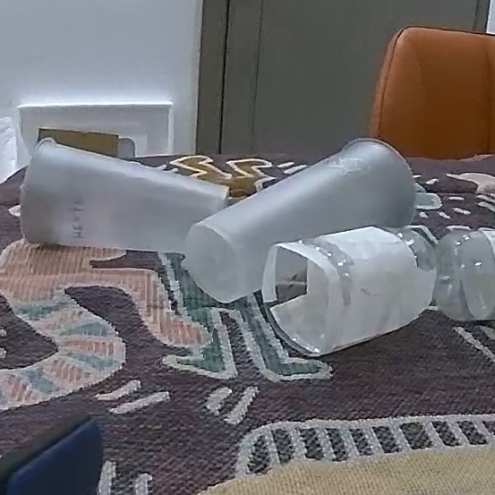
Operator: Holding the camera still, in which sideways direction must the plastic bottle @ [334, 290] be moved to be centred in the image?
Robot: Left
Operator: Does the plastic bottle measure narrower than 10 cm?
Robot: Yes
